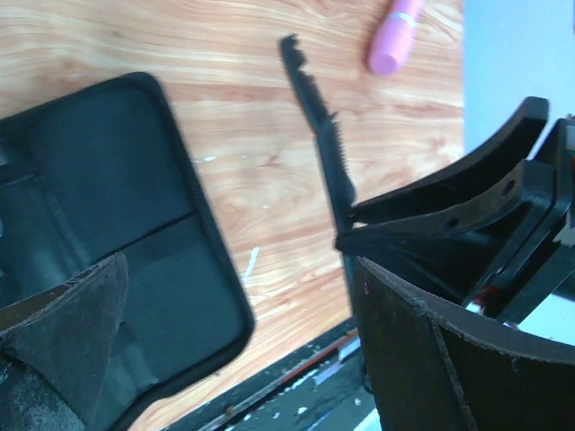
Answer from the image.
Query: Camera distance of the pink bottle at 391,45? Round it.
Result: 0.44 m.
